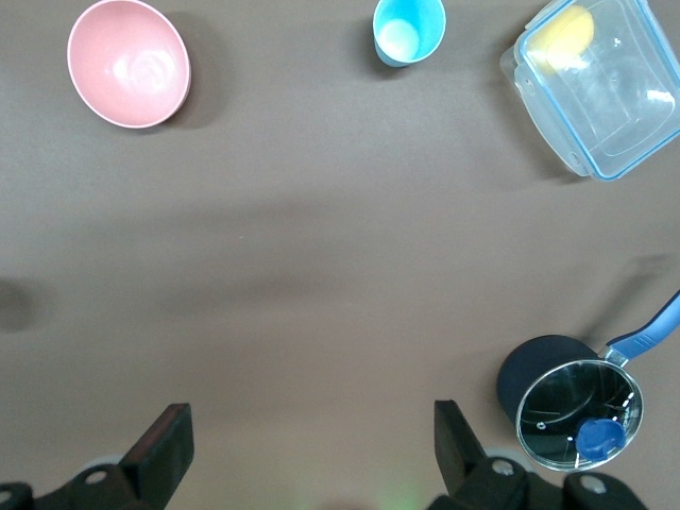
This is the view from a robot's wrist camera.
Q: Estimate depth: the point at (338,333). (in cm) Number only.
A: 59.8
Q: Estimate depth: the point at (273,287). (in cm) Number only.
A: 57.9
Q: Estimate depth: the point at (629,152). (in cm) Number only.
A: 48.0
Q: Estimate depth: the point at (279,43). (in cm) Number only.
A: 50.2
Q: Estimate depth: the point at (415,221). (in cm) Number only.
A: 55.9
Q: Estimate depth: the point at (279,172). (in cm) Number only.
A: 54.0
